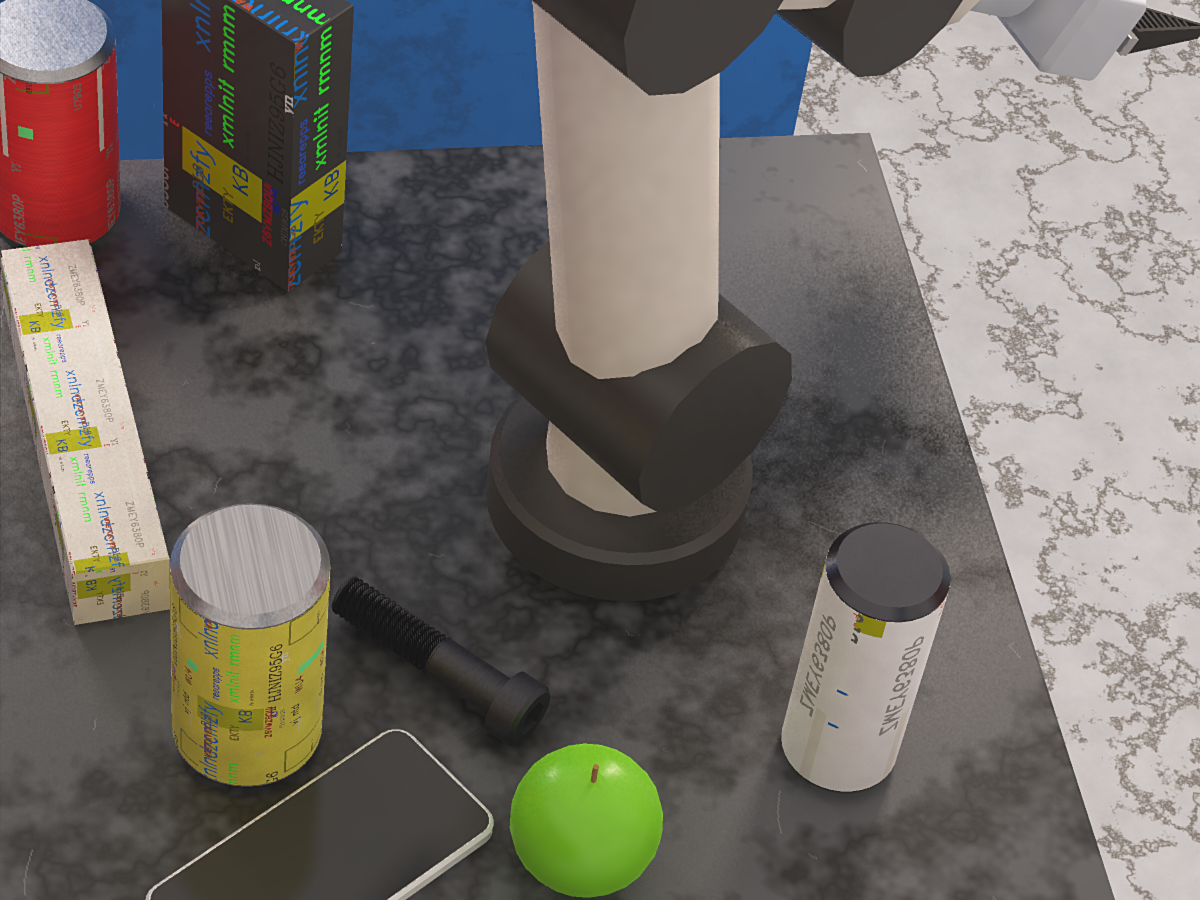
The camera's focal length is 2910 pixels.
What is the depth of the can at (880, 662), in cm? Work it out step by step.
True span: about 5.2 cm
Edges: (805, 639), (921, 675)
Apparent span = sqrt((921 - 805)^2 + (675 - 639)^2) = 121 px
Depth = focal length * true span / apparent span = 2910 * 5.2 / 121 = 125.1 cm
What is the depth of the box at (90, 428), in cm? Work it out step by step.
True span: about 4.6 cm
Edges: (34, 441), (133, 419)
Apparent span = sqrt((133 - 34)^2 + (441 - 419)^2) = 101 px
Depth = focal length * true span / apparent span = 2910 * 4.6 / 101 = 132.5 cm
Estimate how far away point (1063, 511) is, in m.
2.622
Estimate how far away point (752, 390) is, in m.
1.307
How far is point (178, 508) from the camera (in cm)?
137.4
